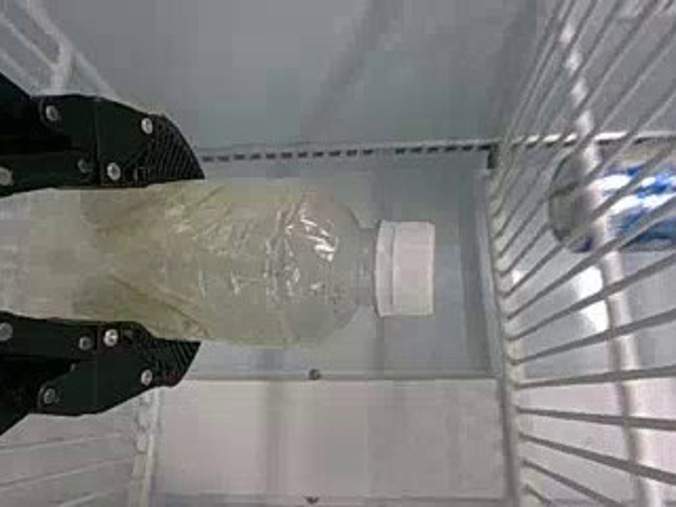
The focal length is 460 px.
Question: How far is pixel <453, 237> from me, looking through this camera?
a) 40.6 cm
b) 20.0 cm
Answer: a

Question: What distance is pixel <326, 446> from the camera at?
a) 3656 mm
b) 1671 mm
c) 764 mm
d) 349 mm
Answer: d

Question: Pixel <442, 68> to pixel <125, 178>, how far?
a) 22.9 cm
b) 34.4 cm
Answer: a

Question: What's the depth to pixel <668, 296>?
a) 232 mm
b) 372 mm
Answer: b

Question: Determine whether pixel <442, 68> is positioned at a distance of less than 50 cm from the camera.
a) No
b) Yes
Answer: b

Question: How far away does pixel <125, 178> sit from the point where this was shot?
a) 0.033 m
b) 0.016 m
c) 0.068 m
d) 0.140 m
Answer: d

